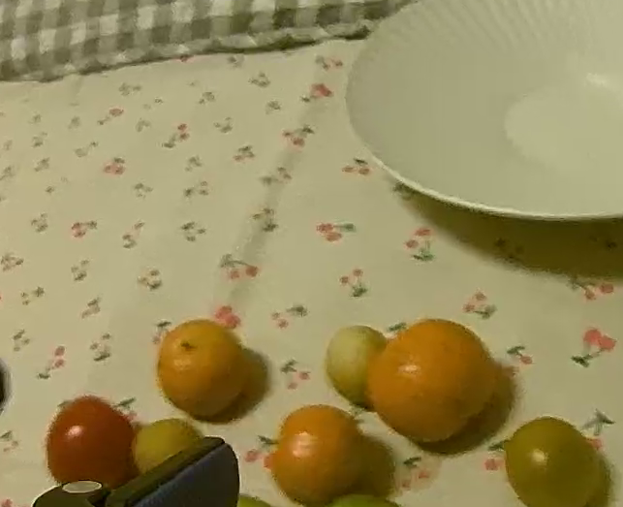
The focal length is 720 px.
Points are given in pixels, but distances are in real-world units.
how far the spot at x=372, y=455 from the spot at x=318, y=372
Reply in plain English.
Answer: They're about 4.4 cm apart.
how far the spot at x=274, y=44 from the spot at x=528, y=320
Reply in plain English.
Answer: They're about 26.4 cm apart.
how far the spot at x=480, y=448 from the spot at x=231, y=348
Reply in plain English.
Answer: They're about 9.8 cm apart.
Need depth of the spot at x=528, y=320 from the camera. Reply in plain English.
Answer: Estimated at 26.3 cm.
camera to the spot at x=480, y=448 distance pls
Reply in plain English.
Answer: The spot at x=480, y=448 sits about 23.2 cm away.
